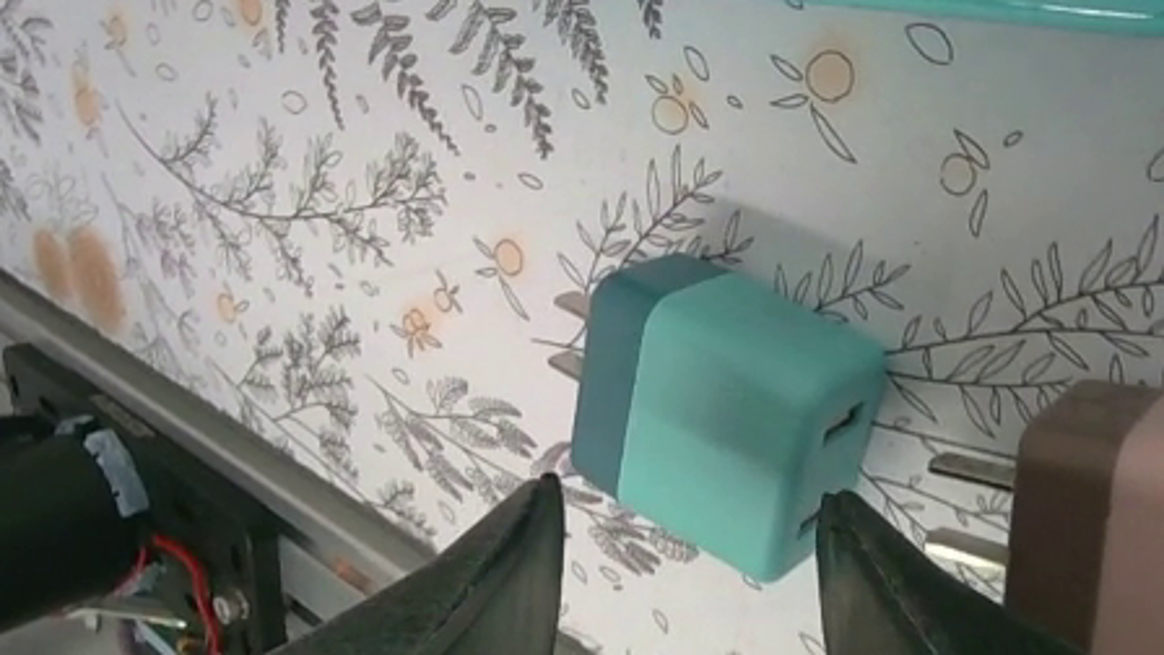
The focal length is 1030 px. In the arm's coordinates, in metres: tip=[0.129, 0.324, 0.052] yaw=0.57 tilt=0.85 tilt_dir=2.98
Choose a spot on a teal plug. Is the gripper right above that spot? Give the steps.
Teal plug: pixel (728, 404)
Going straight down, the gripper lands at: (750, 479)
Gap right in the image ≈ -0.004 m
Gap up in the image ≈ 0.012 m
Image right, in the arm's axes = (cos(yaw), sin(yaw)) = (cos(0.57), sin(0.57)) = (0.842, 0.540)
Image up, in the arm's axes = (-sin(yaw), cos(yaw)) = (-0.540, 0.842)
Move = gap right × image right + gap up × image up = -0.004 × (0.842, 0.540) + 0.012 × (-0.540, 0.842) = (-0.010, 0.008) m
Target = tip + move = (0.129, 0.324) + (-0.010, 0.008) = (0.119, 0.332) m
Length of the move = √((-0.010)² + 0.008²) = 0.013 m
Lined up (within 0.02 m)? 0.013 < 0.02, so yes
